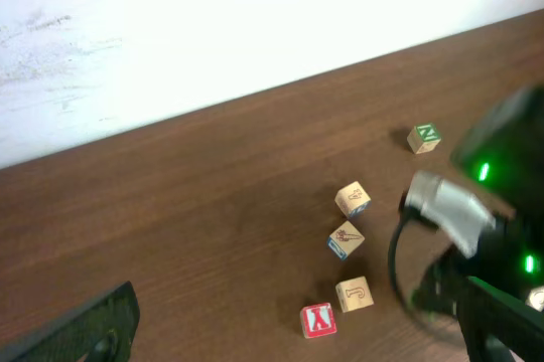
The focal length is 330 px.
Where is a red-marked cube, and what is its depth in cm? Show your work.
Position in the image: (317, 321)
Opposite edges: (315, 305), (321, 336)
Span in the image = sqrt((321 - 315)^2 + (336 - 305)^2) = 32 px
Physical span: about 3.1 cm
Distance from the camera = focal length * physical span / span in the image = 330 * 3.1 / 32 = 32.0 cm
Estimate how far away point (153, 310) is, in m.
0.359
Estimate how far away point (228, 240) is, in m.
0.402
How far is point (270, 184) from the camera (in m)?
0.442
